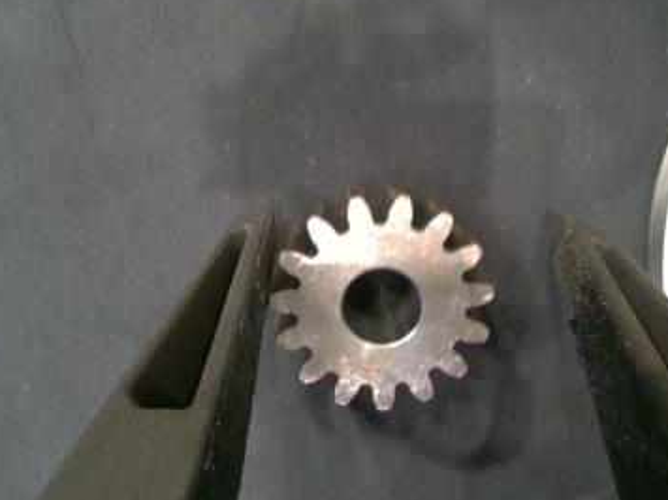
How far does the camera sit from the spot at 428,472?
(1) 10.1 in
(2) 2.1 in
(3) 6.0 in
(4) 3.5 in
3

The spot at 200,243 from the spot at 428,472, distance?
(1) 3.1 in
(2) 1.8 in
1

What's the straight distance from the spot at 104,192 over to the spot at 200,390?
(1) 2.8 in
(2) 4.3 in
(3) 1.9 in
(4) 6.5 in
1

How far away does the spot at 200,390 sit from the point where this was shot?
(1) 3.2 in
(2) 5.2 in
1

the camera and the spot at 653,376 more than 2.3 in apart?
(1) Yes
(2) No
1

